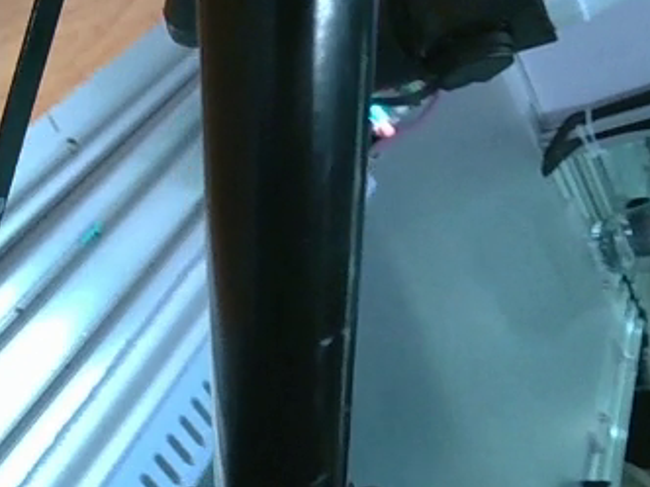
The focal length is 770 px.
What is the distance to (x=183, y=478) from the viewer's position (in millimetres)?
341

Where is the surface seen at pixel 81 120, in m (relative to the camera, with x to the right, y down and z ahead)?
(-0.109, -0.055, 0.336)

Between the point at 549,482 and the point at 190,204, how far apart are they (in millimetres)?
451

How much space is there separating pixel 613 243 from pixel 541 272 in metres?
0.20

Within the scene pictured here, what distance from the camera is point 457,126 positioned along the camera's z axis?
63.9 centimetres

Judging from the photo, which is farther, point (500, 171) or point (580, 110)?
point (580, 110)

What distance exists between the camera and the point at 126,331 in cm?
33.2

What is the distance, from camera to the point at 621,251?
0.90 metres

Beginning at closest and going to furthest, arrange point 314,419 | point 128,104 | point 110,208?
point 314,419 < point 110,208 < point 128,104

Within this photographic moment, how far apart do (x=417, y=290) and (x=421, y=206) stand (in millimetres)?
66

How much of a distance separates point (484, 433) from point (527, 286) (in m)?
0.17

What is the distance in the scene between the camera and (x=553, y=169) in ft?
2.58

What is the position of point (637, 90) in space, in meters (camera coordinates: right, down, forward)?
(0.299, -0.147, 0.756)

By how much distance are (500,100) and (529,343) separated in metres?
0.23

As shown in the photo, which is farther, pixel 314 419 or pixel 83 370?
pixel 83 370

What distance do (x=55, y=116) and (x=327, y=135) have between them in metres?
0.30

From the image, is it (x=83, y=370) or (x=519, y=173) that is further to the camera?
(x=519, y=173)

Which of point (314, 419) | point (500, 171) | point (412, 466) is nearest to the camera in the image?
point (314, 419)

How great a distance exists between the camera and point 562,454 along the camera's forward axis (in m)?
0.70

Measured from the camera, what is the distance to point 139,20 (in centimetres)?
37.3

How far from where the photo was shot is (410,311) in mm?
527

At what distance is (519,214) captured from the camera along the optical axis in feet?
2.35

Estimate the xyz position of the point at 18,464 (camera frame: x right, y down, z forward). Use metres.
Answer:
(-0.115, 0.083, 0.280)
